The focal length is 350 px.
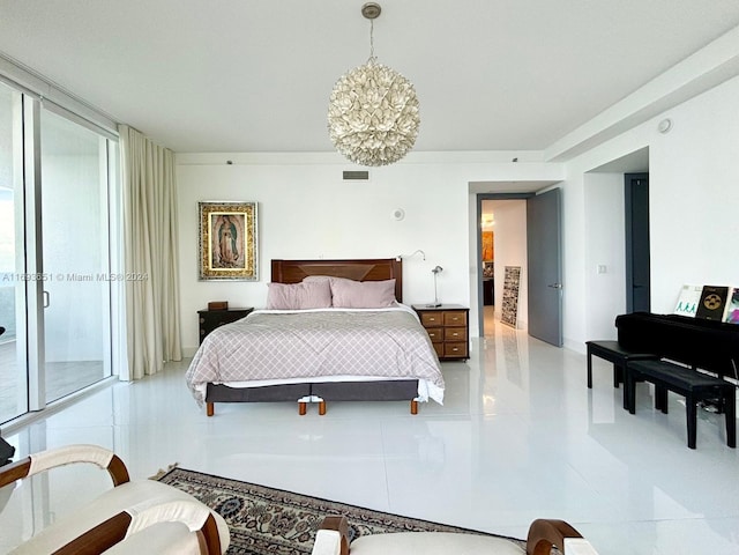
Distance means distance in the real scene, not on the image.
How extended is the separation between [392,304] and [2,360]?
11.8 ft

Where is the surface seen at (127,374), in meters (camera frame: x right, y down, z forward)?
(-2.70, 1.08, 3.97)

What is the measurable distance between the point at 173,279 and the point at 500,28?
4.61 m

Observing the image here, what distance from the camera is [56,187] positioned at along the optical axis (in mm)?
3377

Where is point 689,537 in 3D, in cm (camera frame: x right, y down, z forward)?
(142, 115, 157)

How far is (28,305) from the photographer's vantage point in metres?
3.04

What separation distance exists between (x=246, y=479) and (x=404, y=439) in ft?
3.47

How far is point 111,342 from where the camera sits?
159 inches

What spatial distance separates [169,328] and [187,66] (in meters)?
3.24

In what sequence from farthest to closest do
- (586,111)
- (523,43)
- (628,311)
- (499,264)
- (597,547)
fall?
(499,264)
(628,311)
(586,111)
(523,43)
(597,547)

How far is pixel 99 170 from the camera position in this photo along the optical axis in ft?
12.9

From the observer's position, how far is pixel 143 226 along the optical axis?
4.21 metres

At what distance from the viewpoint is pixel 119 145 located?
3994mm

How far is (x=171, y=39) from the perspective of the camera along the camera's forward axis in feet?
8.25

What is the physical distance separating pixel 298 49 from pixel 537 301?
4974mm

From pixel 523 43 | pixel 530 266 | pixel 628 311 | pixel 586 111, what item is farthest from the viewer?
pixel 530 266

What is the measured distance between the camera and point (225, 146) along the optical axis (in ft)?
15.5

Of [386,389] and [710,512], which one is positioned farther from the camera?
[386,389]

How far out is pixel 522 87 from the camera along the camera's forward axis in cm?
324

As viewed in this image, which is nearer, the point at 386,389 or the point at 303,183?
the point at 386,389

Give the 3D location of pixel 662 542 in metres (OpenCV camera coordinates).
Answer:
(1.27, 1.15, 1.54)

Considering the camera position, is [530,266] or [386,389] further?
[530,266]

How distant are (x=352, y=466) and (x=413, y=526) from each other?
607 mm
